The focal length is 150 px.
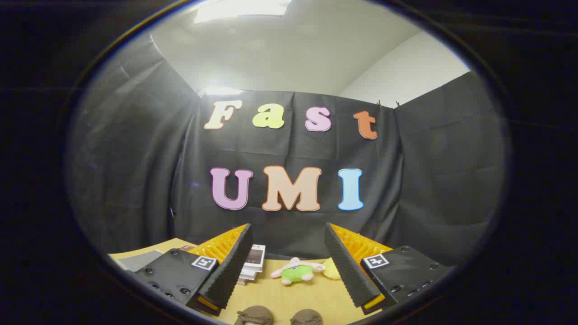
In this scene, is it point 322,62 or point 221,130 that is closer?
point 221,130

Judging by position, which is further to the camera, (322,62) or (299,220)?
(322,62)

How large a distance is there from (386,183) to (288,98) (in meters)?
1.065

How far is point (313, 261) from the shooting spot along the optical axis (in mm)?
697

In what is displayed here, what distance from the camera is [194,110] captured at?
1.073 meters

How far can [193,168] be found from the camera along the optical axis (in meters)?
0.935

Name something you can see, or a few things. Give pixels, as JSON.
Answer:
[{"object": "flat grey sheet", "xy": [137, 260]}, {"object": "wooden table", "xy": [280, 295]}]

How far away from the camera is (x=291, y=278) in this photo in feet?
1.396

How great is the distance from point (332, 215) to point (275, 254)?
0.479m

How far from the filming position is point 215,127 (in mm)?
1040

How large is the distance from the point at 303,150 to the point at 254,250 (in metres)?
0.765

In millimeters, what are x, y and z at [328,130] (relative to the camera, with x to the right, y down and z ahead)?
(264, -317, 1019)

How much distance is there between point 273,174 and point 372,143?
0.766 m

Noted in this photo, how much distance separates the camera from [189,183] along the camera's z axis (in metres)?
0.921

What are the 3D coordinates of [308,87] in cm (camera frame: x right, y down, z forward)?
(25.3, -149.7, 204.8)

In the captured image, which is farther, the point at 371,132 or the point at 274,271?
the point at 371,132

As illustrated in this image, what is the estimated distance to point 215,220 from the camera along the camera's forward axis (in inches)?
34.34

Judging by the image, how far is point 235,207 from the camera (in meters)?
0.908
